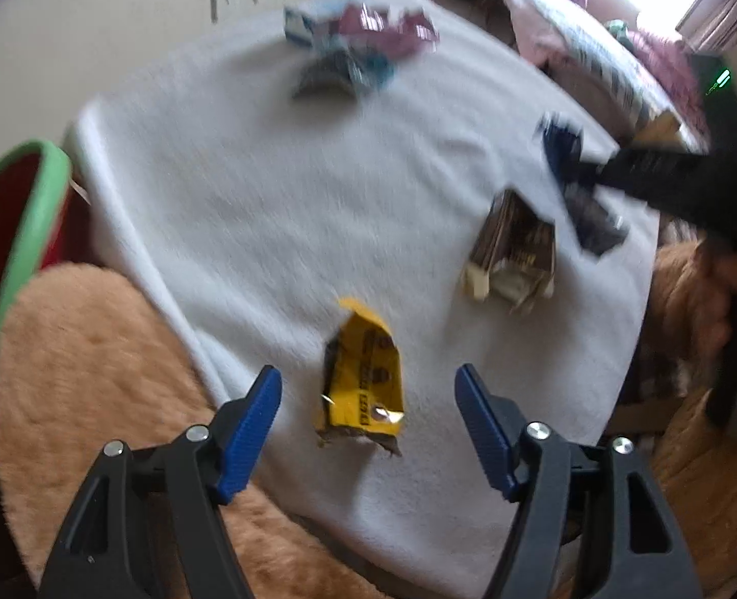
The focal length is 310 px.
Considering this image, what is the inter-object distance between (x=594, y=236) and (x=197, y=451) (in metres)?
0.26

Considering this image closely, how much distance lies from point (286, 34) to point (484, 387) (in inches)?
14.31

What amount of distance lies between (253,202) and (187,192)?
4.8cm

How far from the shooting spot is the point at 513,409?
8.4 centimetres

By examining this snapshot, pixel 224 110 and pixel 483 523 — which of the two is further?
pixel 224 110

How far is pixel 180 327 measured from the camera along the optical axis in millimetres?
127

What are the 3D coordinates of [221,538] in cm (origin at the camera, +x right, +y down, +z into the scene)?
(-2.8, 4.6, 4.2)

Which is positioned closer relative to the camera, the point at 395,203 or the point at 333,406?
the point at 333,406

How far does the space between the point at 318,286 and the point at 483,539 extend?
0.18m

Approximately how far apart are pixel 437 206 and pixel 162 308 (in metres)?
0.18

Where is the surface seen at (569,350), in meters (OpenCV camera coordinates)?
(0.144, 0.038, 0.190)

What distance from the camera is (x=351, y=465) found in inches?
5.71

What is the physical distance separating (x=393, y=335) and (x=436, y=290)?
0.04 metres

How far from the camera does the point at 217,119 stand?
192 mm

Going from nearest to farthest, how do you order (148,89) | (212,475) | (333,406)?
(212,475) → (333,406) → (148,89)

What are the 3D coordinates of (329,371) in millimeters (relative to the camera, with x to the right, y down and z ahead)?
(-16, 30, 128)

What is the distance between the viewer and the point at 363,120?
215 millimetres

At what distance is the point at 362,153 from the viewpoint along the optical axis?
0.20 metres

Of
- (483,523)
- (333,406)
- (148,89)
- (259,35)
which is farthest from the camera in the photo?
(259,35)

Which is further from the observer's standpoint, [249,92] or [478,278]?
[249,92]

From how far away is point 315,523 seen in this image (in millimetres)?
131

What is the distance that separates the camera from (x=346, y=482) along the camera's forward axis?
0.464 feet

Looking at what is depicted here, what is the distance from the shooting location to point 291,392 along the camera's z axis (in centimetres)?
15.1
